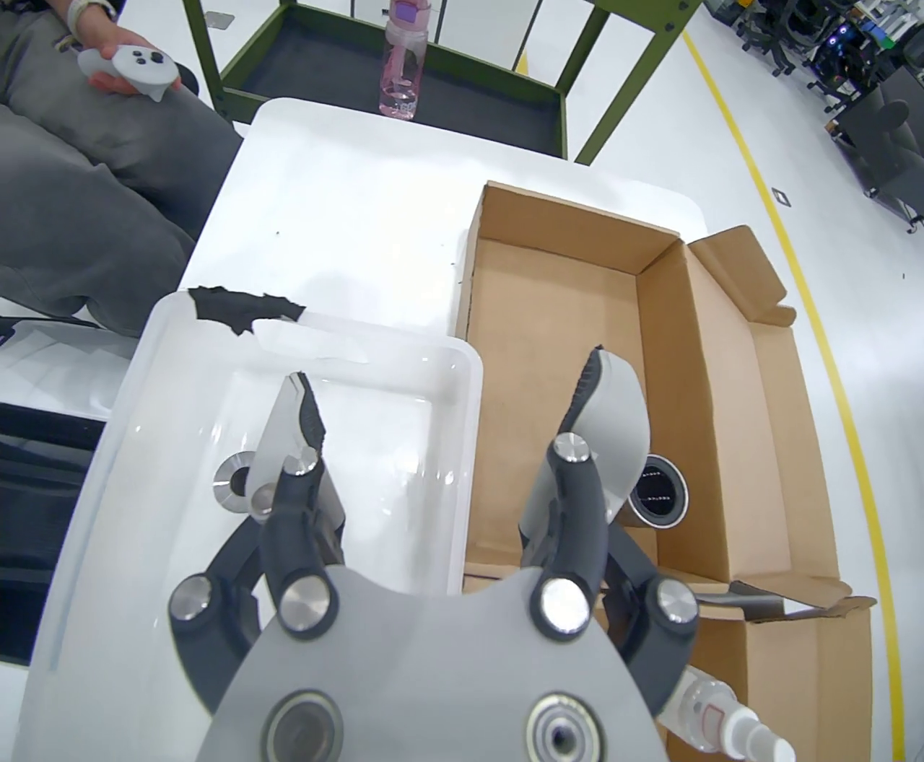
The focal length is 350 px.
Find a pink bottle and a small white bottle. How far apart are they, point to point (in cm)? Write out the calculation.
Pink bottle: at (403, 58), depth ~ 59.4 cm
Small white bottle: at (715, 721), depth ~ 16.0 cm
Difference across the image ~ 78.0 cm
Depth difference = 59.4 - 16.0 = 43.4 cm
Total distance = sqrt(difference across the image**2 + depth difference**2) = sqrt(78.0**2 + 43.4**2) = 89.3 cm
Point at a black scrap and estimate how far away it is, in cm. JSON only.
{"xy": [242, 307], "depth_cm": 20.4}
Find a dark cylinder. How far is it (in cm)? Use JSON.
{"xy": [662, 501], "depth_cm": 24.6}
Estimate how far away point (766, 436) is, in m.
0.371
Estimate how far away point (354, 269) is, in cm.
34.0
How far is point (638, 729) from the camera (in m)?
0.044
